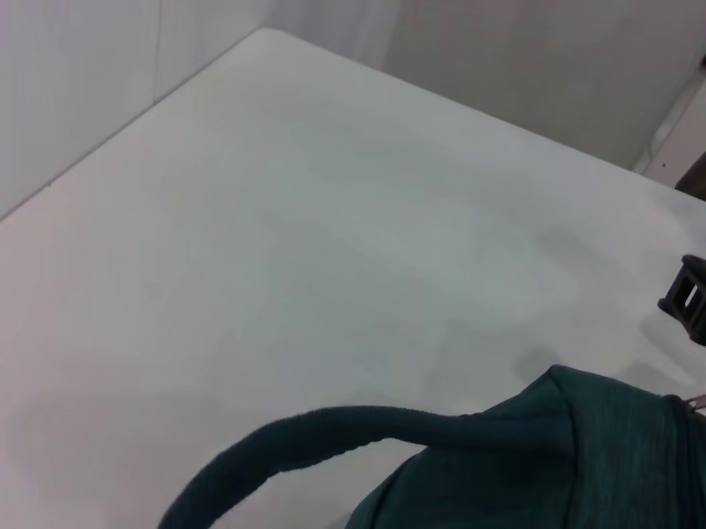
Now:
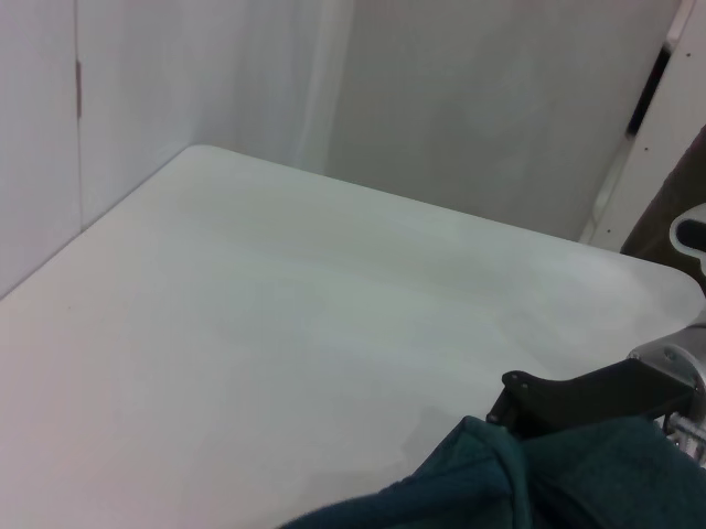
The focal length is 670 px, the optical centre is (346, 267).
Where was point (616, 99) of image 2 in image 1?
[697, 29]
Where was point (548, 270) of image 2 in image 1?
[604, 198]
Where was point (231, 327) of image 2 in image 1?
[293, 215]
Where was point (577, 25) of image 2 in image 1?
out of view
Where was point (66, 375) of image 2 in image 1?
[142, 238]
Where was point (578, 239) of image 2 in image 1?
[634, 171]
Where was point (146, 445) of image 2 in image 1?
[213, 311]
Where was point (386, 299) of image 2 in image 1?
[442, 206]
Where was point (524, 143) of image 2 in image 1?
[593, 64]
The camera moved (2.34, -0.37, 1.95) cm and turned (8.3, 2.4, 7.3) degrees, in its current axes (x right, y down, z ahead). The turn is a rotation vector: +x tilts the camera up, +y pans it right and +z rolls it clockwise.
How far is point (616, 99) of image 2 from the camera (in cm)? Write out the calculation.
Same point in image 1: (697, 29)
Lens distortion: small
Without the rotation = (697, 29) rotated by (-8.3, -2.4, -7.3) degrees = (623, 99)
Parallax in x = 623 - 616 = 7 px, too small to triangulate
Depth by eye ≈ 149.4 cm
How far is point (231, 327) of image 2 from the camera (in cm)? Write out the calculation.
Same point in image 1: (293, 215)
Lens distortion: small
Without the rotation = (293, 215) rotated by (-8.3, -2.4, -7.3) degrees = (265, 321)
Parallax in x = 265 - 231 = 34 px
Pixels from centre = 265 - 346 = -81 px
Depth = (focal length * move right - pixels from centre * move ahead) / parallax = (670 * 2.34 - (-81) * 1.95) / 34 = (1567.8 - (-157.95)) / 34 = 1725.75 / 34 = 50.8 cm
